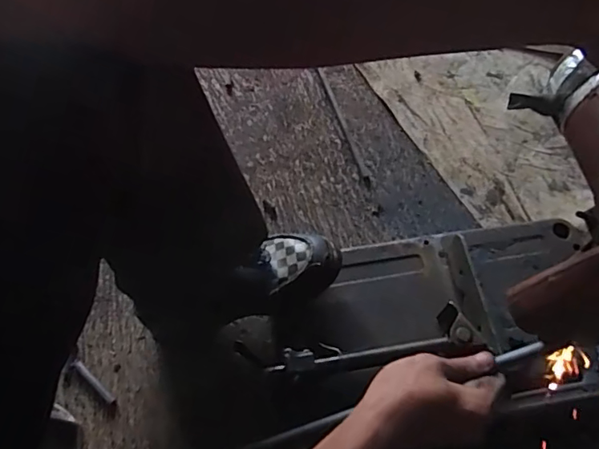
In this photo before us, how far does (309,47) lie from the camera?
0.306 metres

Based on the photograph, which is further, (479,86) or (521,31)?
(479,86)

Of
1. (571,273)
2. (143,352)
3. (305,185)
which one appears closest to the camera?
(571,273)

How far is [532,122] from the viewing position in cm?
91.6

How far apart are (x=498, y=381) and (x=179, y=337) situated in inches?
17.42

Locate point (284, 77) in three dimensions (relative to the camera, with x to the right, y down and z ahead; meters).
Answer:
(-0.028, -0.276, 0.955)

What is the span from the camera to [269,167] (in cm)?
86.1

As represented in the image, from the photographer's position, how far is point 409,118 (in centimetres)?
92.0

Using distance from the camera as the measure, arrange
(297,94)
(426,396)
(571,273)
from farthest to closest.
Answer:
(297,94)
(426,396)
(571,273)

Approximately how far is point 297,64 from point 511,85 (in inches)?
30.24

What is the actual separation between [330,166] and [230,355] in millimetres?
358

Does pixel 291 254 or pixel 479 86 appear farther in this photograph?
pixel 479 86

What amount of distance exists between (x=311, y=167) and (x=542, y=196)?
1.263 feet

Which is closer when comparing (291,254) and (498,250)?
(291,254)

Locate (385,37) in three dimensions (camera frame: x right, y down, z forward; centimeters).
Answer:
(5.0, -10.9, 29.8)

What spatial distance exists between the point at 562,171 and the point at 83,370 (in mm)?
815

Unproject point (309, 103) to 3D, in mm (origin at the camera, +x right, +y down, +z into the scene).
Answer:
(18, -220, 929)

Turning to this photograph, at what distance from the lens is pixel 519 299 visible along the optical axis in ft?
1.010

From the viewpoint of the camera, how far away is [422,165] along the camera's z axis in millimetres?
868

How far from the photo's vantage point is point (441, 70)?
3.172 feet

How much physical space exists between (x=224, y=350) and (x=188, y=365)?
0.054m

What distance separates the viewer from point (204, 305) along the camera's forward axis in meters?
0.702

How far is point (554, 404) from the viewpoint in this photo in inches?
24.63
